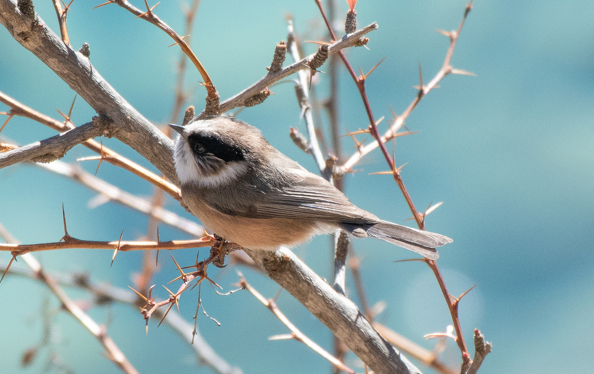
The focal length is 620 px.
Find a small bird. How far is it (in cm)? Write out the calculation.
Pixel: (271, 192)
Edges: (174, 154), (437, 256)
Size in pixels = √((437 − 174)² + (256 − 154)²) = 282 px
Actual size ≈ 9.7 cm
Depth = focal length × actual size / size in pixels = 620 × 9.7 / 282 = 21.3 cm
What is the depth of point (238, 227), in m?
0.206
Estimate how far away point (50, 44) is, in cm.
16.2
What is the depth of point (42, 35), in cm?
16.1
